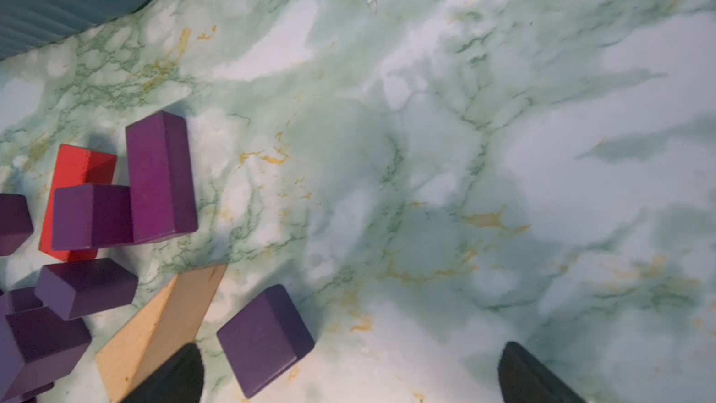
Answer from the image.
- Test: the loose cube width greater than 53 millimetres?
- nope
- What depth would a depth sensor at the camera report for the loose cube (millimetres)?
- 124 millimetres
